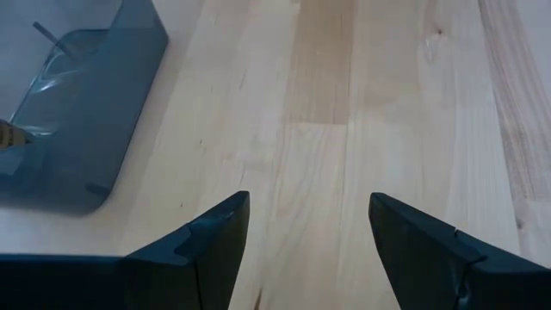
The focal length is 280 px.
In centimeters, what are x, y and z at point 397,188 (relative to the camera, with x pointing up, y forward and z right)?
(-1.9, 17.3, 7.4)

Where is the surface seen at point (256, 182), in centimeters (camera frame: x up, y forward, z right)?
(-1.7, 18.8, -1.4)

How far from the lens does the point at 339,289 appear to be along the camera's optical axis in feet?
0.511

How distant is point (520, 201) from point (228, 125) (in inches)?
7.53

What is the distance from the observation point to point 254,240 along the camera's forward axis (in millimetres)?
173

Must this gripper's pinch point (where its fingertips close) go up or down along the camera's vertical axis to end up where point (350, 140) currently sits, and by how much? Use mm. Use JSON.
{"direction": "up", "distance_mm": 31}

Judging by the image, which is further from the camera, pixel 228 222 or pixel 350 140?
pixel 350 140

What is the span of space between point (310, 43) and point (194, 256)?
0.690ft

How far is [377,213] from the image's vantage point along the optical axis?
97 mm

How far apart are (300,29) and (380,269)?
0.195 m

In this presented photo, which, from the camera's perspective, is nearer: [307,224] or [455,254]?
[455,254]

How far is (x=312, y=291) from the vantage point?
157 mm

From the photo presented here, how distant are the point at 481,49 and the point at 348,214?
0.162 meters

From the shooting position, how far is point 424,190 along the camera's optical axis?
0.559 ft

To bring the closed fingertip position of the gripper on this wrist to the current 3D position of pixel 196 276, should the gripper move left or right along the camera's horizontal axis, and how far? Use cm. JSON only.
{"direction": "left", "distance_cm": 2.9}

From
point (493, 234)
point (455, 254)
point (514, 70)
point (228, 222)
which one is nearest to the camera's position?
point (455, 254)

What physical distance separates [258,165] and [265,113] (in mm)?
42

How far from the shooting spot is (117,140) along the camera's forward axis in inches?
7.86

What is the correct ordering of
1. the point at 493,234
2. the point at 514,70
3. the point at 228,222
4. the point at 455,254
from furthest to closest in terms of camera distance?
1. the point at 514,70
2. the point at 493,234
3. the point at 228,222
4. the point at 455,254

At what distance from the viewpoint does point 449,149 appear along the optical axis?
0.178 metres

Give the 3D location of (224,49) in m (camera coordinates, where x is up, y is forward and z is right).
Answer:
(0.095, 0.242, -0.047)

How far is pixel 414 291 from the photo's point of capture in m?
0.075

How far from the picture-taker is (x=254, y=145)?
199 mm

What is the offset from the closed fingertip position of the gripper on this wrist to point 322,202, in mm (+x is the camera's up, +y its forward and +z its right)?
(-9, 67, 18)

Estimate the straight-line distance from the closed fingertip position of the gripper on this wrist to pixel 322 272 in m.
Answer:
0.071

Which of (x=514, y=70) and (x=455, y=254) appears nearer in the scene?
(x=455, y=254)

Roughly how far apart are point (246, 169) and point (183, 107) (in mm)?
78
